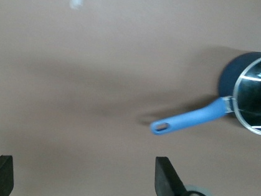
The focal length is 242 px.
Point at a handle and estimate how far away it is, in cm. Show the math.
Pixel: (191, 119)
Edges: (152, 132), (231, 103)
Span in pixels = sqrt((231 - 152)**2 + (132 - 103)**2) = 84 px
Physical span ~ 17.1 cm
Distance = focal length * physical span / span in pixels = 242 * 17.1 / 84 = 49.3 cm
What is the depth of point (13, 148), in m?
0.595
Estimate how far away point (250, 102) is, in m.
0.476
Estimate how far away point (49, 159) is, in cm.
59.7
